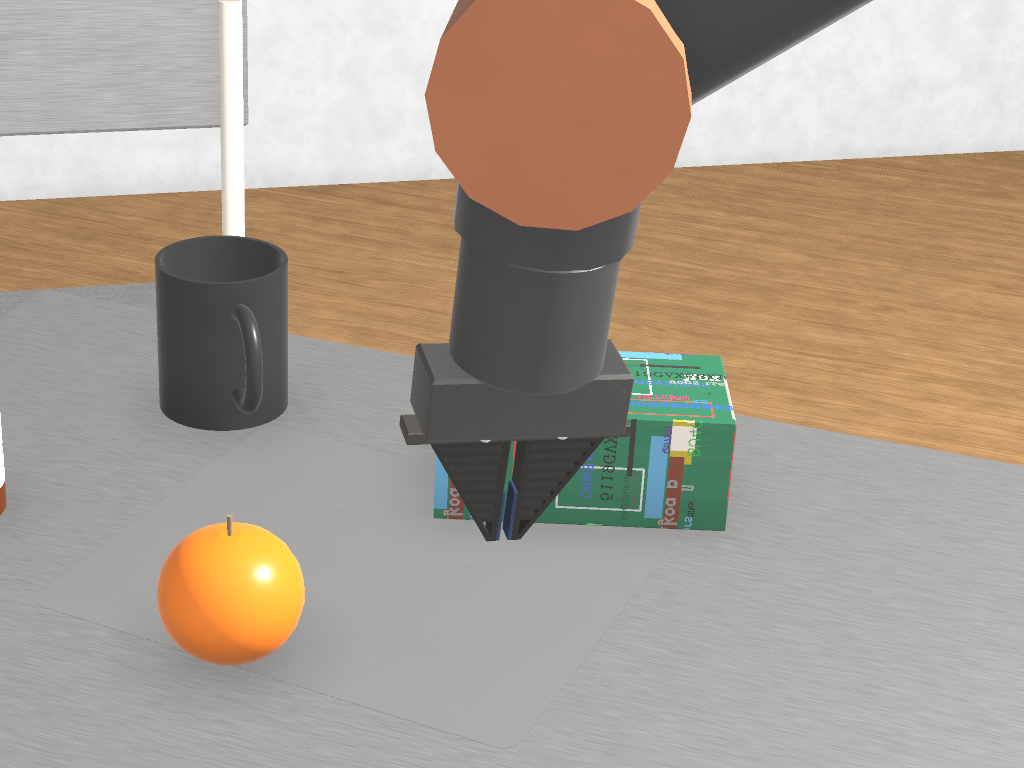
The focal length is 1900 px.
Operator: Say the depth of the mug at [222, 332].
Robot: 1.11 m.
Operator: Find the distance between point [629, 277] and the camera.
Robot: 3.73 m.
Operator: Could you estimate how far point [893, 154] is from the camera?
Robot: 4.50 m.
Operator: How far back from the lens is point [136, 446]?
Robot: 1.11 m.
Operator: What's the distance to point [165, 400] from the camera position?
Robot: 1.15 m.
